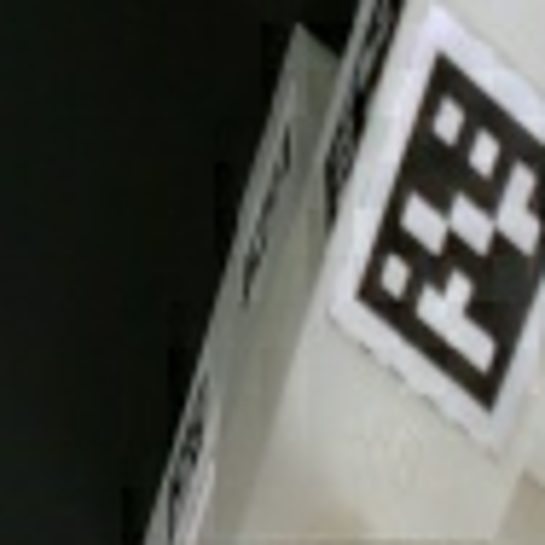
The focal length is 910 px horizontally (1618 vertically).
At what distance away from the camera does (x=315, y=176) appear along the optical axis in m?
0.13

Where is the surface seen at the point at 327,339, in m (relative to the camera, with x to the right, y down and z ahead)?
(0.007, 0.005, 0.111)

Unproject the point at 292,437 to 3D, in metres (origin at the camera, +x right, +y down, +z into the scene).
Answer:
(0.003, 0.012, 0.114)

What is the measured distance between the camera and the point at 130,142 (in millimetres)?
215

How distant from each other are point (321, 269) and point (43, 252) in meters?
0.13

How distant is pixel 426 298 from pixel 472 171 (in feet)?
0.03

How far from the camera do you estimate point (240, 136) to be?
21.4 cm

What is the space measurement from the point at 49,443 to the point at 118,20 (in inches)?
2.57

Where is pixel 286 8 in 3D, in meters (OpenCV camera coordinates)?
(0.003, -0.033, 0.207)

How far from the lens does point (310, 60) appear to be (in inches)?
7.63

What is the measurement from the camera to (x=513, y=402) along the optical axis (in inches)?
4.35

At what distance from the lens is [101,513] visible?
236mm

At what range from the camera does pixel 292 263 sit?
13.1cm

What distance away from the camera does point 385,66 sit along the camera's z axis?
106mm

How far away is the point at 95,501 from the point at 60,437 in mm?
13

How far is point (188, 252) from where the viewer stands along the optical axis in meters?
0.22

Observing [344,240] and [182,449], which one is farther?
[182,449]

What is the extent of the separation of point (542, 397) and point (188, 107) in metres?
0.12

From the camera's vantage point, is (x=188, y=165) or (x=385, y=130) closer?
(x=385, y=130)
